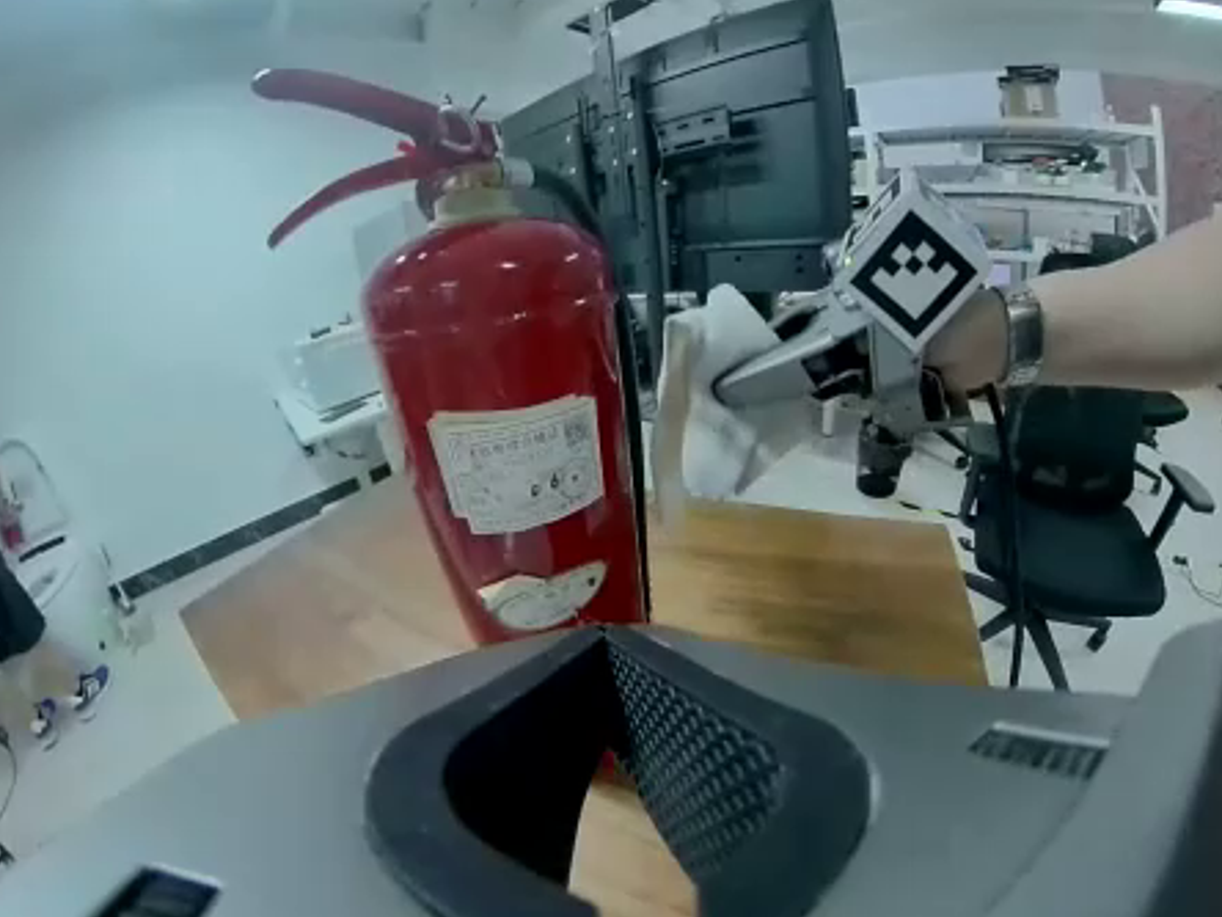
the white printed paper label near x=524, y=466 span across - 6.9 centimeters
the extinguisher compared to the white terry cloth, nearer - the extinguisher
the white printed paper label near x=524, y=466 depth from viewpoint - 17.4 centimeters
